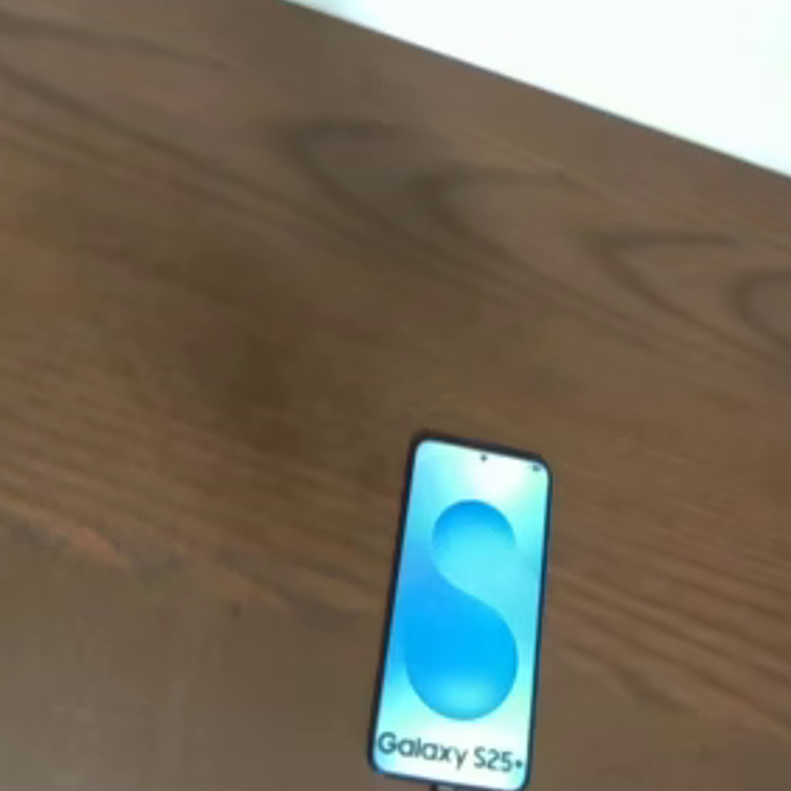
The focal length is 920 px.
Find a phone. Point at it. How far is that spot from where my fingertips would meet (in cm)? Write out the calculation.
Where the fingertips would meet: pixel (382, 637), depth ~ 9.5 cm
Phone: pixel (469, 579), depth ~ 44.4 cm
Ahead = object depth - fingertip depth = 44.4 - 9.5 = 34.9 cm
Right of the fingertips ~ 3.9 cm
Down from the fingertips ~ 9.5 cm
Total distance = sqrt(ahead**2 + right**2 + down**2) = sqrt(34.9**2 + 3.9**2 + 9.5**2) = 36.4 cm
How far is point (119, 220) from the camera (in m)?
0.49
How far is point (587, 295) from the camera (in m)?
0.54
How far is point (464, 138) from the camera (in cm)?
56.5
